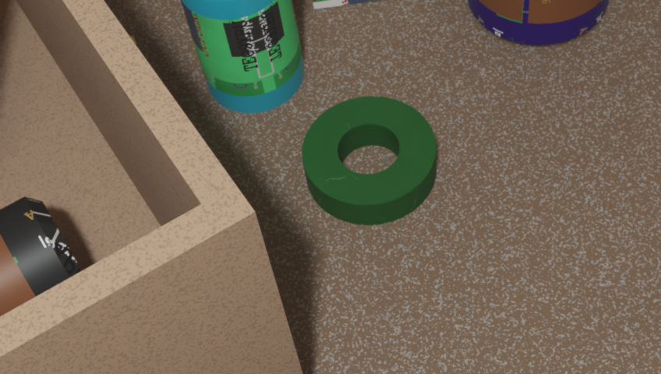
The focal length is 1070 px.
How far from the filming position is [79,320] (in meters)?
0.339

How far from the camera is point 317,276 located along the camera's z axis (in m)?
0.530

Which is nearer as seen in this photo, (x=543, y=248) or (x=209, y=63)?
(x=543, y=248)

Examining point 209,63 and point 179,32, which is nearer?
point 209,63

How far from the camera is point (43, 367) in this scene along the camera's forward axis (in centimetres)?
34.6

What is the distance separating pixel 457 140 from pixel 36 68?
0.823 feet

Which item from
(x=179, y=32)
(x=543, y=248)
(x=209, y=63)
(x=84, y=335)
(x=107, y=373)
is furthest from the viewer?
(x=179, y=32)

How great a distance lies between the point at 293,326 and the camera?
516mm

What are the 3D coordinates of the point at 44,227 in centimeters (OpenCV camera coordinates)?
(-13.0, 1.8, 48.7)

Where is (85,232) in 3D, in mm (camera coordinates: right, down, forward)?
(-128, 24, 556)

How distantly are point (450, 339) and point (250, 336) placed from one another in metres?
0.131

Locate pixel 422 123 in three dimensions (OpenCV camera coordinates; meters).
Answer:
(0.048, -0.033, 0.553)

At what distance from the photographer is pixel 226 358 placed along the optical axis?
408mm

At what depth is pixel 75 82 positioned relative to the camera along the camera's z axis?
0.571 m

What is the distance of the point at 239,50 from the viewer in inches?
21.65

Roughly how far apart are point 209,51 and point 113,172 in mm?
85

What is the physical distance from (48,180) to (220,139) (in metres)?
0.096

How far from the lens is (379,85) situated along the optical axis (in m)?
0.595

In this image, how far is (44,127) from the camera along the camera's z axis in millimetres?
599

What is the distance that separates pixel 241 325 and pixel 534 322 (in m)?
0.169

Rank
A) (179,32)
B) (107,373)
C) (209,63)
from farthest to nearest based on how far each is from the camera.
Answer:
(179,32) > (209,63) > (107,373)

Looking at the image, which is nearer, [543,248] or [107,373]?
[107,373]

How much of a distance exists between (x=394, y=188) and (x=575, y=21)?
14.5 cm
